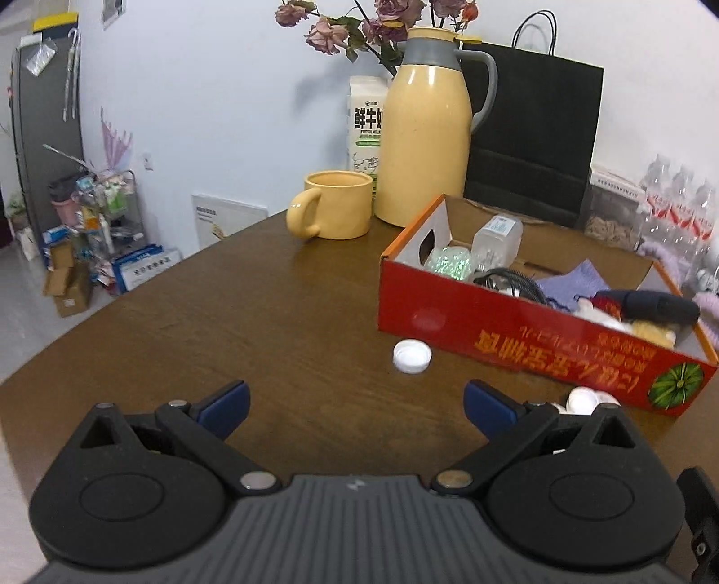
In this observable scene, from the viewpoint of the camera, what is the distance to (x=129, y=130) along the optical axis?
1.222 m

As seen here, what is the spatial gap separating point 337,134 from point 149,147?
102.2 cm

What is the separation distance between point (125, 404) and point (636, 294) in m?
0.469

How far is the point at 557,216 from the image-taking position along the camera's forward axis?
1.591 ft

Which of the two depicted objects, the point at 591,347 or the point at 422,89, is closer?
the point at 591,347

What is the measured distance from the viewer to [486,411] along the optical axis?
0.115m

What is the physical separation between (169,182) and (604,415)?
5.023 feet

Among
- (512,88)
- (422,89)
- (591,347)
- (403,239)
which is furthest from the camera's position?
(512,88)

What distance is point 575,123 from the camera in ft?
1.302

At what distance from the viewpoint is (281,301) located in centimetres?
32.8

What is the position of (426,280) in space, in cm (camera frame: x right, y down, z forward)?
(5.1, -1.4, 24.7)

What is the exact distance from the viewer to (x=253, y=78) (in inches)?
30.75

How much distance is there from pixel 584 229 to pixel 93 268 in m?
2.254

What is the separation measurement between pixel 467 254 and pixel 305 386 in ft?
0.633

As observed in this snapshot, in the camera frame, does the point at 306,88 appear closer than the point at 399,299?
No

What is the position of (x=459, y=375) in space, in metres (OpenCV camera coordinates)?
(0.081, 0.059, 0.252)

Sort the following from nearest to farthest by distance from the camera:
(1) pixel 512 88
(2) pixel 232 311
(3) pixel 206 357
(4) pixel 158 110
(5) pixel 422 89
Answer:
(3) pixel 206 357 → (2) pixel 232 311 → (5) pixel 422 89 → (1) pixel 512 88 → (4) pixel 158 110

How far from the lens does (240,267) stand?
380 millimetres

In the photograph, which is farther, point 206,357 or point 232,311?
point 232,311

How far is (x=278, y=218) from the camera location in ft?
1.685

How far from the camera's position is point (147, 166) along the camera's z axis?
125.5 centimetres

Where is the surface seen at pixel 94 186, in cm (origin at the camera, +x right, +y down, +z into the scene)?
(-135.5, -58.4, 125.9)

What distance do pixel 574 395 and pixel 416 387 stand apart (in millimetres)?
126
